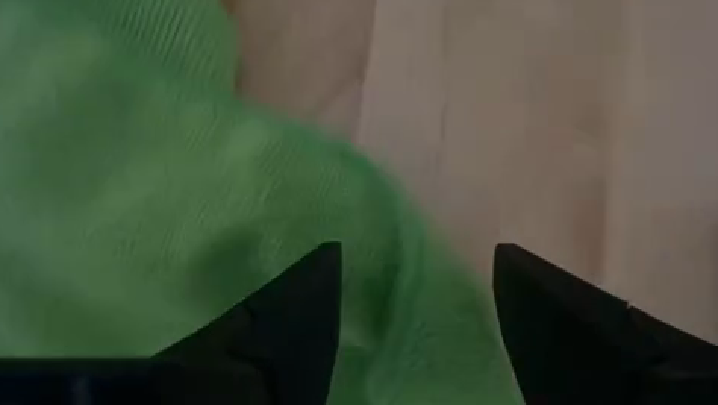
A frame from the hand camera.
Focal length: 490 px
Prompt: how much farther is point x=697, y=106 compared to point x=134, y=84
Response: Measured from the camera, point x=697, y=106 sits behind point x=134, y=84 by 4.3 cm.

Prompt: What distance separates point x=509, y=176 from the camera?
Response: The distance from the camera to point x=509, y=176 comes out to 17.1 cm.

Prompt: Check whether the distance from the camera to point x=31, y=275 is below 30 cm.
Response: Yes.

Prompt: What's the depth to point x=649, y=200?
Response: The image puts point x=649, y=200 at a depth of 17.7 cm.

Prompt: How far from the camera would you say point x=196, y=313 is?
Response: The camera is separated from point x=196, y=313 by 14.2 cm.

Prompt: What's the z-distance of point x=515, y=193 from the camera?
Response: Point x=515, y=193 appears at a camera distance of 17.0 cm.

